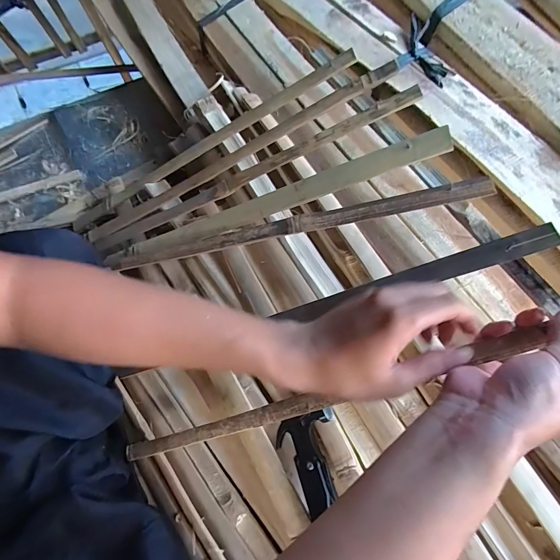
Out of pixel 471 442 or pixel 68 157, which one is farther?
pixel 68 157

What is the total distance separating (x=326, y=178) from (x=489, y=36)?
36.9 cm

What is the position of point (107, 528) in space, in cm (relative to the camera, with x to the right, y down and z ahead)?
(-17.9, 25.7, 34.7)

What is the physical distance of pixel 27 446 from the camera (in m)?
0.36

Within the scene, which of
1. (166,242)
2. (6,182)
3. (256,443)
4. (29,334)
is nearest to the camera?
(29,334)

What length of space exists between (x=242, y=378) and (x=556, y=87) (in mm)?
571

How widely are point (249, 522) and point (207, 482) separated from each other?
6.5cm

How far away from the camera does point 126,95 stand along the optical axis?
0.77 meters

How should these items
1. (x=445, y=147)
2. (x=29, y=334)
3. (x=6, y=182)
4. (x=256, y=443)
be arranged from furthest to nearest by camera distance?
(x=6, y=182), (x=256, y=443), (x=445, y=147), (x=29, y=334)

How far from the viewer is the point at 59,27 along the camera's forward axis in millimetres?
1100

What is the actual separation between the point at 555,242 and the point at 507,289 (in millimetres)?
101

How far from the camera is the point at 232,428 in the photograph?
360 millimetres

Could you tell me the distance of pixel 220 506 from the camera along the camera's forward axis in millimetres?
387

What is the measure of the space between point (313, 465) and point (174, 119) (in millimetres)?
662

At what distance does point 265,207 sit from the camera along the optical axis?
1.355 feet

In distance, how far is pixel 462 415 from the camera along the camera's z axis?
224mm

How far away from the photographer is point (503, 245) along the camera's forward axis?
0.30 metres

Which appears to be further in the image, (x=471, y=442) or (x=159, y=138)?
(x=159, y=138)

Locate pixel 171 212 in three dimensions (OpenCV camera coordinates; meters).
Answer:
(-0.158, -0.098, 0.490)

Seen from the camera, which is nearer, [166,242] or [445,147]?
[445,147]

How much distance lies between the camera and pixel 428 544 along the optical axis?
0.19m

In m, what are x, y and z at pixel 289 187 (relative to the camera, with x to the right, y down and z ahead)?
(0.011, -0.112, 0.407)

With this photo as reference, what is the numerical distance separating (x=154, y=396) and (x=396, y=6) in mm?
751
